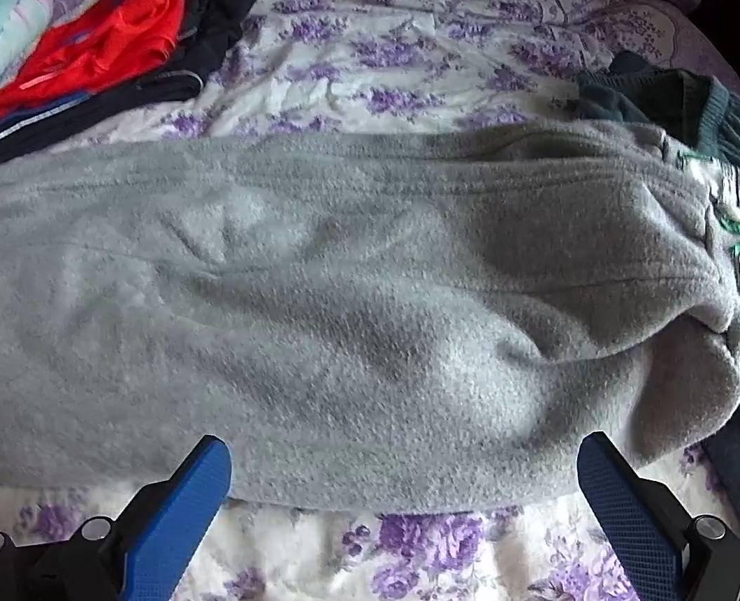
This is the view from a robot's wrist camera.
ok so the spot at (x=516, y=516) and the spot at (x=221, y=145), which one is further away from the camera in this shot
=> The spot at (x=221, y=145).
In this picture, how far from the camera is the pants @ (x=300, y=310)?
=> About 16.7 cm.
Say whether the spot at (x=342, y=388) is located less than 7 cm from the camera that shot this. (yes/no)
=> No.
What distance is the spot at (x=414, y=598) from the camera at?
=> About 13.0 cm.
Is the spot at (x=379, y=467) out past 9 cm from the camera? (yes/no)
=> Yes.
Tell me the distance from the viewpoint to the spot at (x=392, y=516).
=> About 14.8 cm.
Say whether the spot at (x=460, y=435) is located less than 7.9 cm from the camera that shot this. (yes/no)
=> No.
